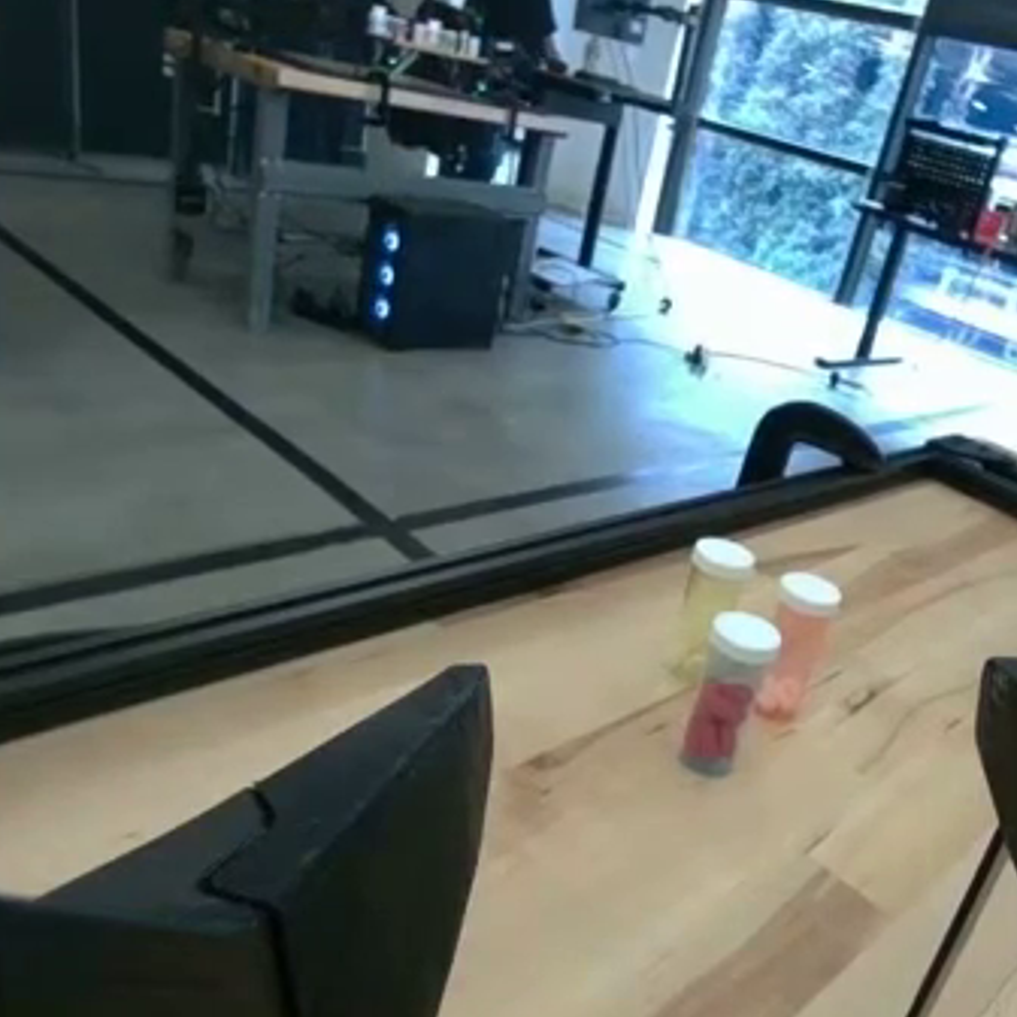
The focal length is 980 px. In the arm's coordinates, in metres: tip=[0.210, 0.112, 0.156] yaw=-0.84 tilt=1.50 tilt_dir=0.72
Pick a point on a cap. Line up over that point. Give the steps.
Cap: pixel (746, 637)
Spot straight below the gripper: below the picture
Error right in the picture ≈ 0.057 m
Error up in the picture ≈ 0.228 m
Picture right, in the arm's axes = (cos(yaw), sin(yaw)) = (cos(-0.84), sin(-0.84)) = (0.667, -0.745)
Picture up, in the arm's axes = (-sin(yaw), cos(yaw)) = (0.745, 0.667)
Move = error right × picture right + error up × picture up = 0.057 × (0.667, -0.745) + 0.228 × (0.745, 0.667) = (0.208, 0.110) m
Target = tip + move = (0.210, 0.112) + (0.208, 0.110) = (0.418, 0.222) m
Length of the move = √(0.208² + 0.110²) = 0.235 m
Lined up already (within 0.02 m)? 0.235 ≥ 0.02, so no
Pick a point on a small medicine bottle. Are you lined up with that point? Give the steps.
Small medicine bottle: pixel (806, 591)
Spot straight below the gripper: below the picture
Error right in the picture ≈ 0.090 m
Error up in the picture ≈ 0.286 m
Picture right, in the arm's axes = (cos(yaw), sin(yaw)) = (cos(-0.84), sin(-0.84)) = (0.667, -0.745)
Picture up, in the arm's axes = (-sin(yaw), cos(yaw)) = (0.745, 0.667)
Move = error right × picture right + error up × picture up = 0.090 × (0.667, -0.745) + 0.286 × (0.745, 0.667) = (0.273, 0.124) m
Target = tip + move = (0.210, 0.112) + (0.273, 0.124) = (0.483, 0.236) m
Length of the move = √(0.273² + 0.124²) = 0.300 m
Lined up (within 0.02 m)? 0.300 ≥ 0.02, so no
